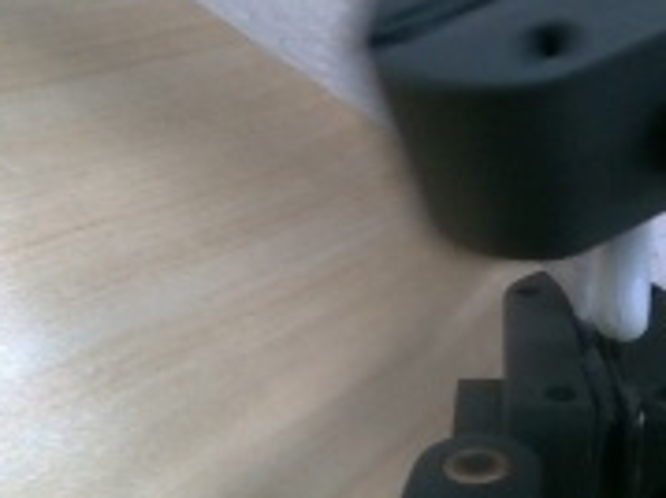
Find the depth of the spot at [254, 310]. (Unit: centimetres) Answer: 14.4 centimetres.
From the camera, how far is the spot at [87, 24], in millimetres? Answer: 154 millimetres.
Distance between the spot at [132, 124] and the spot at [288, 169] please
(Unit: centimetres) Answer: 2.9 centimetres.
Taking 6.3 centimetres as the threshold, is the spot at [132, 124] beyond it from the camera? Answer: Yes.
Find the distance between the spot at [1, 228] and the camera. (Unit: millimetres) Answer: 130 millimetres.
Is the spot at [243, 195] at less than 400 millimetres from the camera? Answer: Yes.
